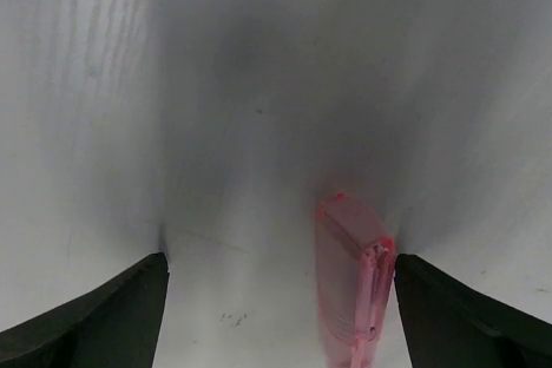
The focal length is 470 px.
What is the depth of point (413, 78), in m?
0.11
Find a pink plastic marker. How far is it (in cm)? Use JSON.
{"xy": [355, 253], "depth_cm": 13.2}
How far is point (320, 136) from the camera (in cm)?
12.3
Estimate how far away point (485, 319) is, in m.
0.09
